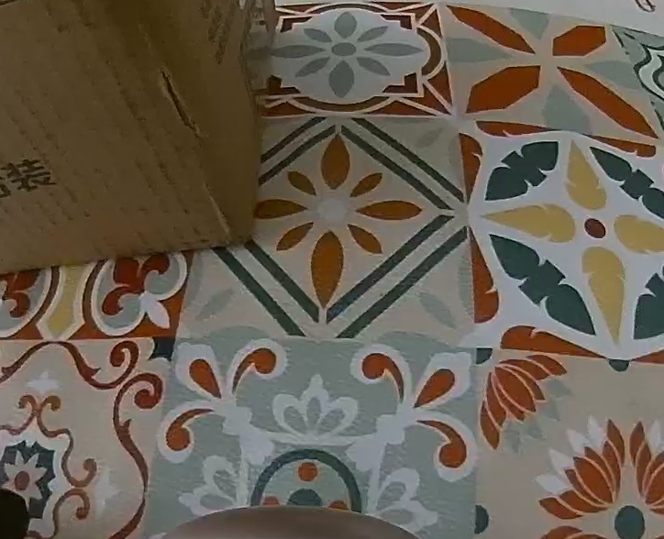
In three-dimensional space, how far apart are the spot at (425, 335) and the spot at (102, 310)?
~106 millimetres

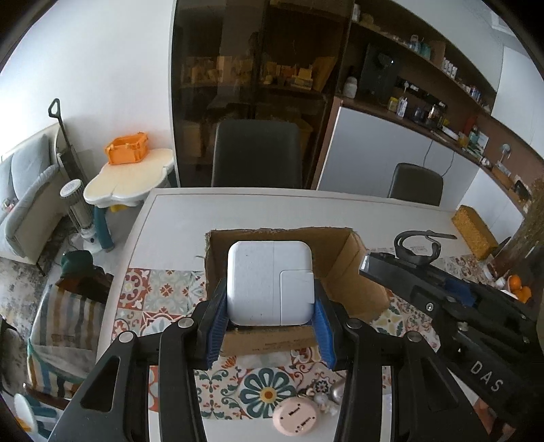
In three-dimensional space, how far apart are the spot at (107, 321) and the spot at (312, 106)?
~1290 millimetres

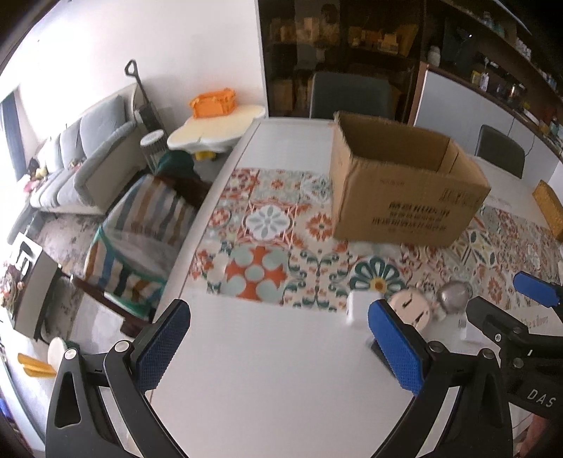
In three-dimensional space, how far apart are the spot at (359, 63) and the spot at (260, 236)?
~1189 millimetres

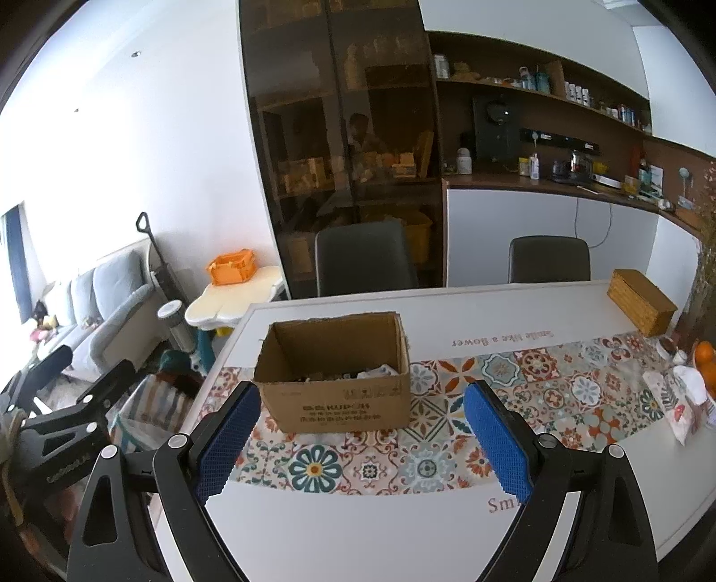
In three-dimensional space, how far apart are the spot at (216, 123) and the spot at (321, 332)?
~1667 millimetres

